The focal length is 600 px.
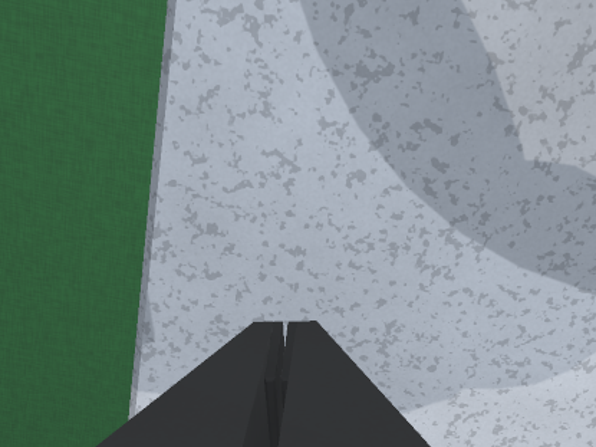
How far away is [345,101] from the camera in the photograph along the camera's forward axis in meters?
0.12

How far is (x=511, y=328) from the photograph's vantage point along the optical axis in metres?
0.14

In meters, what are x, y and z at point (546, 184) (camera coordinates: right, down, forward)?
(0.051, -0.008, 0.123)

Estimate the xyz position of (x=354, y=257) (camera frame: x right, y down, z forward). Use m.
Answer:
(0.012, 0.008, 0.132)

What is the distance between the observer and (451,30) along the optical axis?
11.2 cm

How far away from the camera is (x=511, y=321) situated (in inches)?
5.39

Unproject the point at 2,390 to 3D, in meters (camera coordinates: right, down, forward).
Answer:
(-0.528, 0.300, 1.101)

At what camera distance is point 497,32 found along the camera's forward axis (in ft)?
0.36

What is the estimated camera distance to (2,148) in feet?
2.98

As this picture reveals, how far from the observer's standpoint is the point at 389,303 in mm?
137

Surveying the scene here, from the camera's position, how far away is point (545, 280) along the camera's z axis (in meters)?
0.13

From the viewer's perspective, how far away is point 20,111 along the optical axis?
88.4cm
